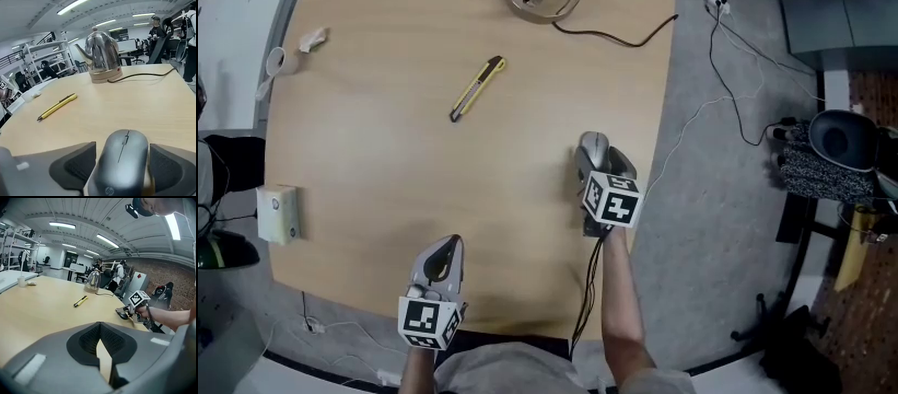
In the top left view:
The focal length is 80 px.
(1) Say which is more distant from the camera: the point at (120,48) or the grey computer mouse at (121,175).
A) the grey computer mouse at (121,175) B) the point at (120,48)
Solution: B
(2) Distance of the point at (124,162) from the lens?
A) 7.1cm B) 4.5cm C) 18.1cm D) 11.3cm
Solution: A
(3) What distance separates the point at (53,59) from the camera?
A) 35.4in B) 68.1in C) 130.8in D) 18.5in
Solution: C
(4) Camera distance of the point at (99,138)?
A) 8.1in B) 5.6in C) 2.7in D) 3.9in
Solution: B
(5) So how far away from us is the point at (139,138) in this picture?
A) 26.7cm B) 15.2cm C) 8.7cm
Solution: C
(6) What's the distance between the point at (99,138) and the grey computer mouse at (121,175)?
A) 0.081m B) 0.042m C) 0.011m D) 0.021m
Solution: A
